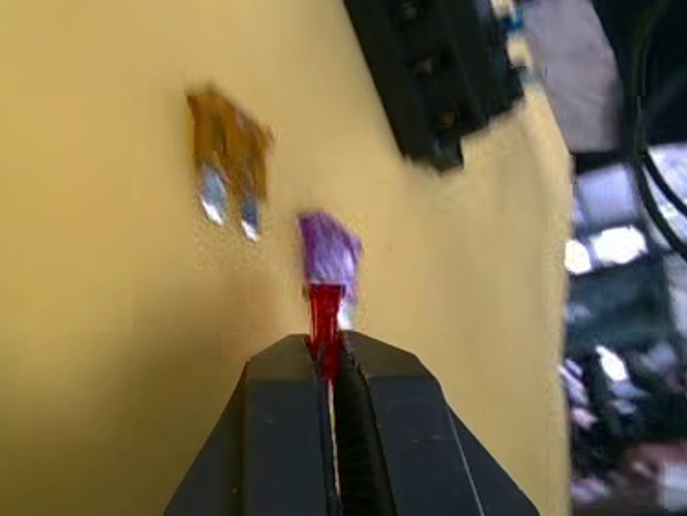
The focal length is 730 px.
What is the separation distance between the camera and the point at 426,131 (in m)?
0.210

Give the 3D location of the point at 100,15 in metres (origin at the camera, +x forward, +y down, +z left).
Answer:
(0.104, -0.036, 0.036)

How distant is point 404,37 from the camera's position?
0.201 metres

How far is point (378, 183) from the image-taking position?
195 mm

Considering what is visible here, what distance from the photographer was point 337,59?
19.1 centimetres

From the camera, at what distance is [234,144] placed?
128mm

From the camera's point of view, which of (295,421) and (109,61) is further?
(109,61)

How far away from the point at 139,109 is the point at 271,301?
0.040 m

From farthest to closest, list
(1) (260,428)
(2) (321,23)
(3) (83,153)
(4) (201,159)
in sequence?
1. (2) (321,23)
2. (4) (201,159)
3. (3) (83,153)
4. (1) (260,428)

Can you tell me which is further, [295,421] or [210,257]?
[210,257]

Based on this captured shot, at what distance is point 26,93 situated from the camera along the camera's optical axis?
8.7cm

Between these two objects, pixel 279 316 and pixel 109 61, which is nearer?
pixel 109 61

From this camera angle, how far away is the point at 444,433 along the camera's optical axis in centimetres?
7.2

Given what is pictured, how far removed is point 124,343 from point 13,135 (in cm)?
2.9

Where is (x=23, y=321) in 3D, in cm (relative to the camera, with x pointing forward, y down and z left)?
(7.7, 0.7, 3.6)

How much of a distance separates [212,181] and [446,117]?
10.7cm

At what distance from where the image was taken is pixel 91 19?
0.102 m

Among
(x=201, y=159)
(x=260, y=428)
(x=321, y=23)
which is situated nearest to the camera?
(x=260, y=428)

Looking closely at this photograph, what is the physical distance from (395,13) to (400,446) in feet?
0.504

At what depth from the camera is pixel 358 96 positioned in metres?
0.197

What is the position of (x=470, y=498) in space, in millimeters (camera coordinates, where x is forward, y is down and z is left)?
(65, 21, -11)

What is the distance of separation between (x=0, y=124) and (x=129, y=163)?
2.2cm

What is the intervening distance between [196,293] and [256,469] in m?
0.046
